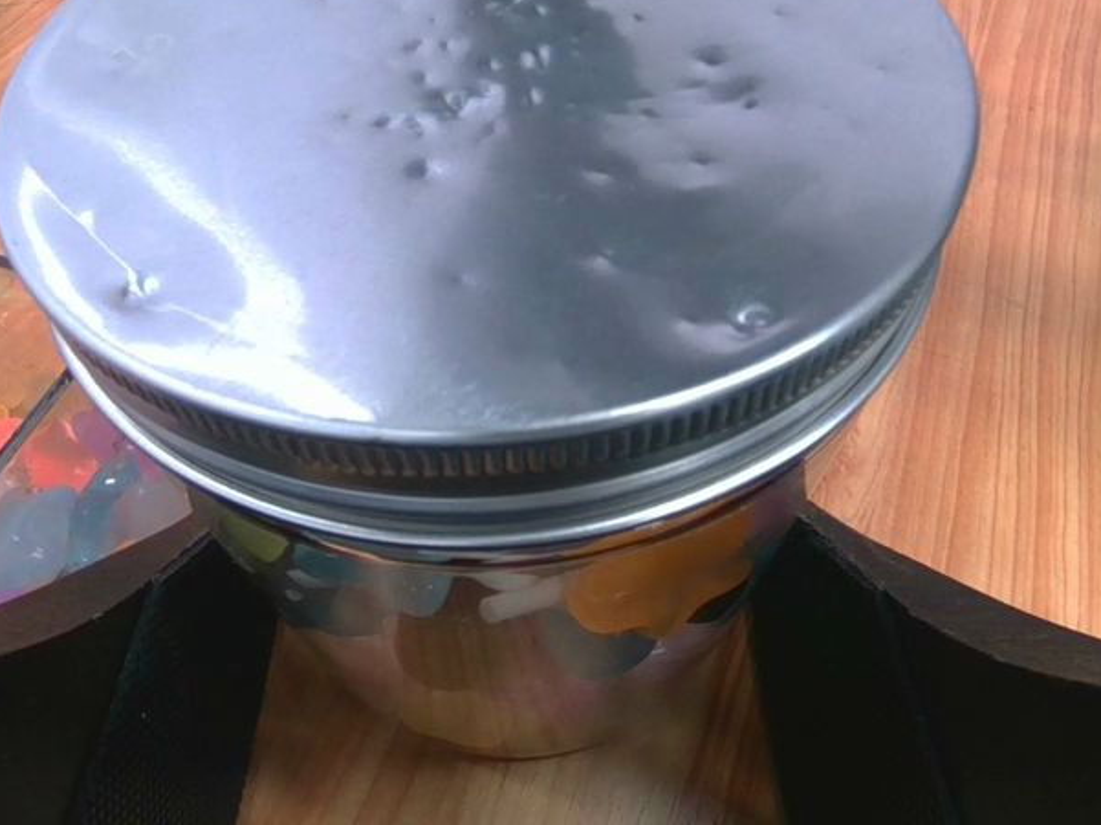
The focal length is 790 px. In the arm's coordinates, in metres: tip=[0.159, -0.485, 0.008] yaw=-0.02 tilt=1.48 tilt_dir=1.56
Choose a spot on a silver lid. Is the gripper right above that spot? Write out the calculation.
Silver lid: pixel (473, 215)
Spot straight below the gripper: (516, 490)
Offset right in the picture ≈ 0.002 m
Offset up in the picture ≈ -0.027 m, after correcting for the viewing angle (in raw pixels, the point is above the landing spot)
Picture right, in the arm's axes = (cos(yaw), sin(yaw)) = (cos(-0.02), sin(-0.02)) = (1.000, -0.020)
Picture up, in the arm's axes = (-sin(yaw), cos(yaw)) = (0.020, 1.000)
Move = offset right × picture right + offset up × picture up = 0.002 × (1.000, -0.020) + (-0.027) × (0.020, 1.000) = (0.001, -0.027) m
Target = tip + move = (0.159, -0.485) + (0.001, -0.027) = (0.160, -0.512) m
Distance to move = √(0.001² + (-0.027)²) = 0.027 m
Lined up (within 0.02 m)? 0.027 ≥ 0.02, so no
